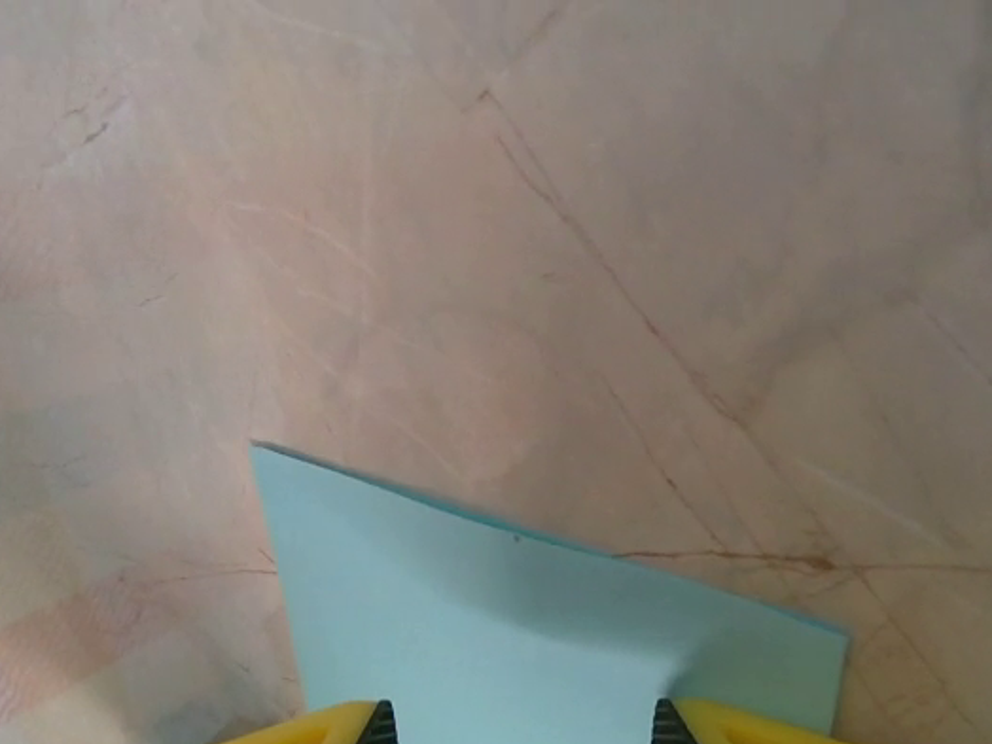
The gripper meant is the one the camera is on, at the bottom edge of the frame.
Query: What depth does the camera see the paper located at (521, 644) at?
(A) 379 mm
(B) 104 mm
(C) 198 mm
(D) 724 mm
Result: B
Query: In the gripper's frame, what is the left/right and up/down move toward the paper located at (521, 644)? No need to be exact.
Result: 0 mm left / 3 mm up
